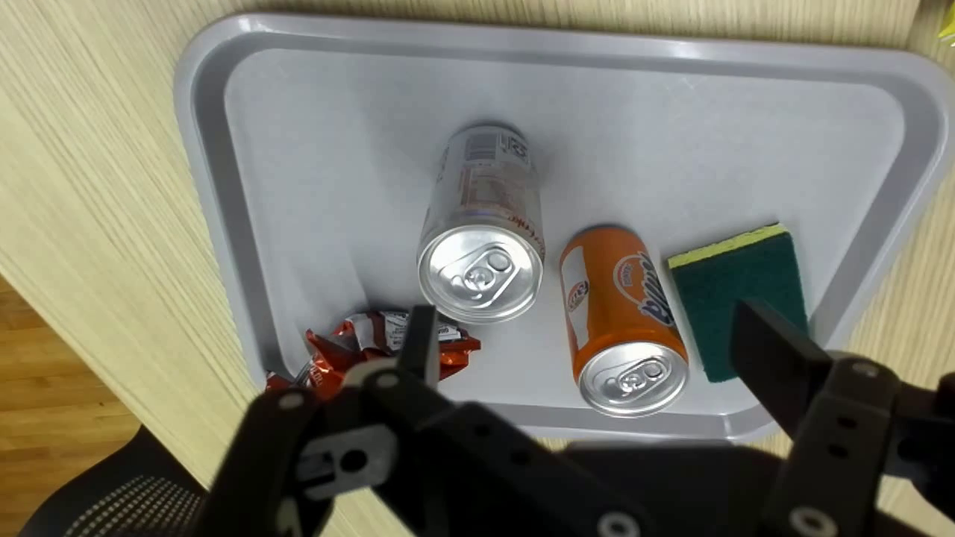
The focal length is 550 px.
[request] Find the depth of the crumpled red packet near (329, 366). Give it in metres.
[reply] 0.331
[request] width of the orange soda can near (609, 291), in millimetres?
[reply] 52
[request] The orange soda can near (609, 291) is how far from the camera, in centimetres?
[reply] 27.8
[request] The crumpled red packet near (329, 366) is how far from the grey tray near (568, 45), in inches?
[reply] 8.8
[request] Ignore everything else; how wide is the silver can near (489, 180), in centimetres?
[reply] 5.2
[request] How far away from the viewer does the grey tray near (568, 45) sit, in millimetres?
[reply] 258
